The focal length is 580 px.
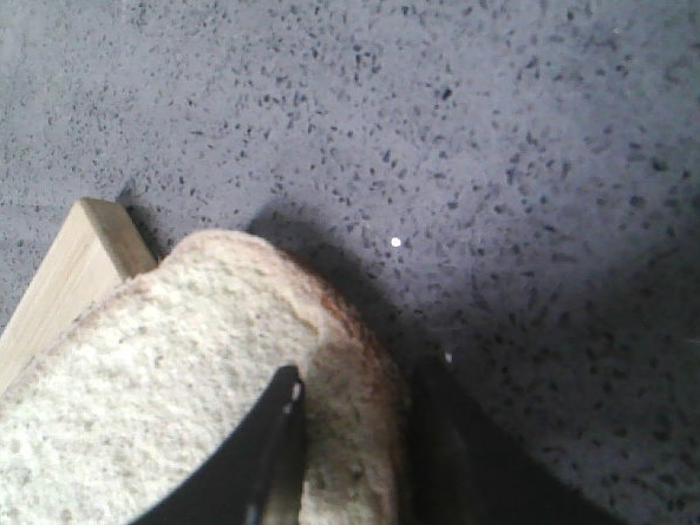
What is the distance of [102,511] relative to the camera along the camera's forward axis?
0.146 meters

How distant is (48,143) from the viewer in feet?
0.841

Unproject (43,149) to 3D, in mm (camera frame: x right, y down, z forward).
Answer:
(-136, -50, 259)

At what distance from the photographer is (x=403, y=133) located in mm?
145

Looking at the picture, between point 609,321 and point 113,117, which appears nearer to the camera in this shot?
point 609,321

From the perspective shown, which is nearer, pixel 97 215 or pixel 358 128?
pixel 358 128

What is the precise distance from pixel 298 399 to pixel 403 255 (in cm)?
5.4

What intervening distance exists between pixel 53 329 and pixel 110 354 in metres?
0.067

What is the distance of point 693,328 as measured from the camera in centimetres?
10.5

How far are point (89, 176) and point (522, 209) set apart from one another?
7.05 inches

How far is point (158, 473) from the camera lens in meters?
0.138

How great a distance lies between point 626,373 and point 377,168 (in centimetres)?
7.4

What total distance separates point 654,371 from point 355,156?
8.6 cm

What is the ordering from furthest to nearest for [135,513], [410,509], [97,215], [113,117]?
[113,117]
[97,215]
[135,513]
[410,509]

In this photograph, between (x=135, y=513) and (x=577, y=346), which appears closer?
(x=577, y=346)

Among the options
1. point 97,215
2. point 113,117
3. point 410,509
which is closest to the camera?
point 410,509

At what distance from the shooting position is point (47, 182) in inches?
9.99

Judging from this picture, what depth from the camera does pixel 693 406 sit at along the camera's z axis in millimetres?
104

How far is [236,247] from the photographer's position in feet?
0.466

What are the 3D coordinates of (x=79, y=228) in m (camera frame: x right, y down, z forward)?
(-0.092, -0.012, 0.200)

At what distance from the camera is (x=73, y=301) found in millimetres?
198

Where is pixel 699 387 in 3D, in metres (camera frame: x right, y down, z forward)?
(0.062, 0.022, 0.104)

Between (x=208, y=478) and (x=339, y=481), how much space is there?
42 millimetres
